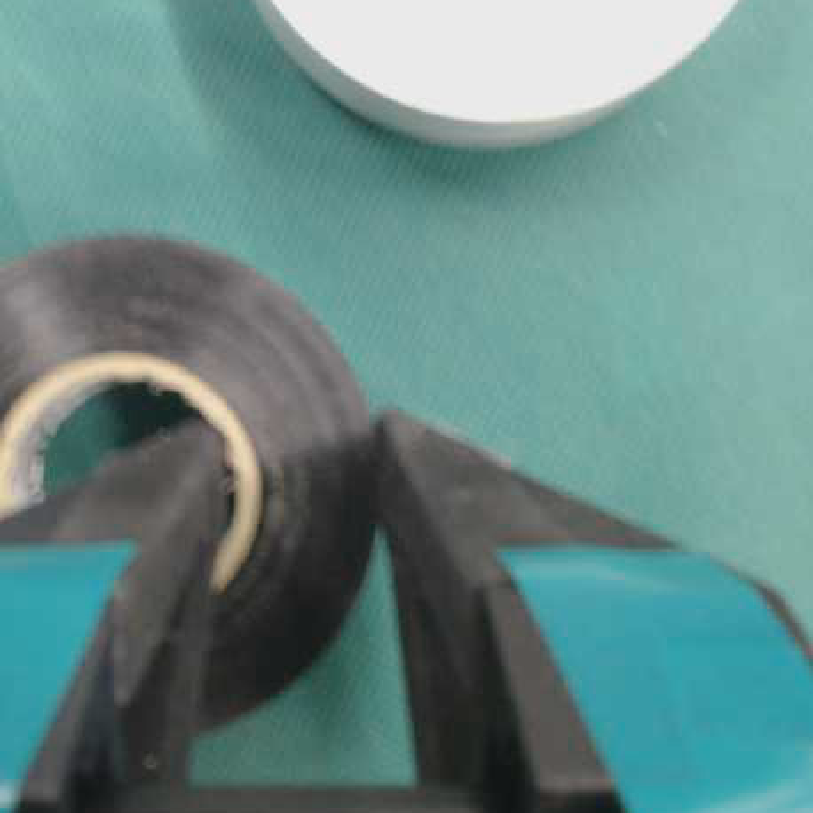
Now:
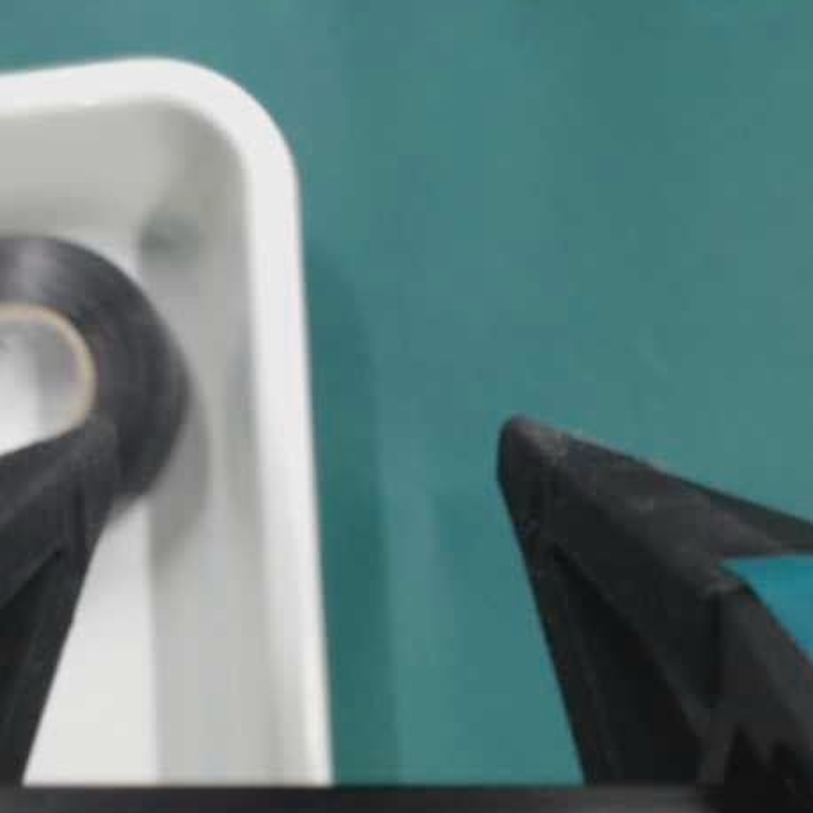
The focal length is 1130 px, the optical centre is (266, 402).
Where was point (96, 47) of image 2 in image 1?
out of view
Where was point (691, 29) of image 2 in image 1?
out of view
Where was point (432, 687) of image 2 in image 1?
out of view
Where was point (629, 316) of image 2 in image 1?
out of view
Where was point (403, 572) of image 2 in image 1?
out of view
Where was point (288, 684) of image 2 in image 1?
out of view
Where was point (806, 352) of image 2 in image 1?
out of view
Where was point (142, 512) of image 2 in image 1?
out of view
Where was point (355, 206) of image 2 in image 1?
out of view
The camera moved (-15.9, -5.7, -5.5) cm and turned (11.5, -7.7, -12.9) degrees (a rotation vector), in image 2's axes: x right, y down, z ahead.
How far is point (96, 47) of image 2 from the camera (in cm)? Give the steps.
Same point in image 1: out of view, so can't triangulate
Estimated depth: about 28.1 cm
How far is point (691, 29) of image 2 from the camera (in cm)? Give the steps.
Same point in image 1: out of view, so can't triangulate
Estimated depth: about 26.4 cm
